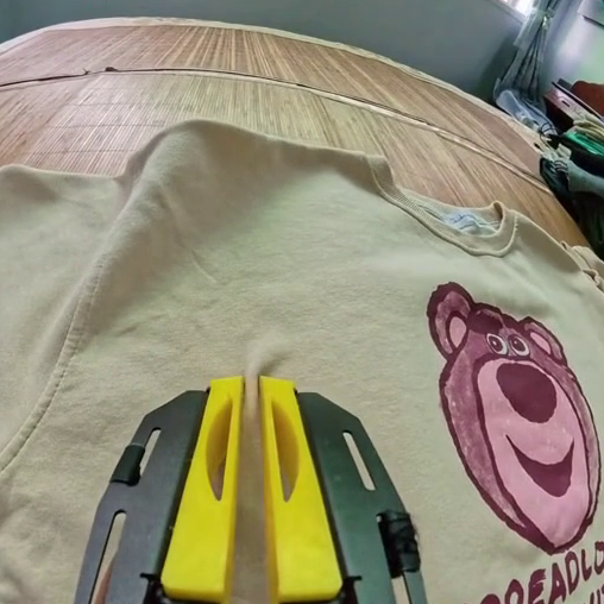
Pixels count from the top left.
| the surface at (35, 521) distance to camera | 0.091 m |
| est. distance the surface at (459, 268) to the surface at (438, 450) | 0.182 m |
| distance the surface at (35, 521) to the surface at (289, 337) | 0.163 m |
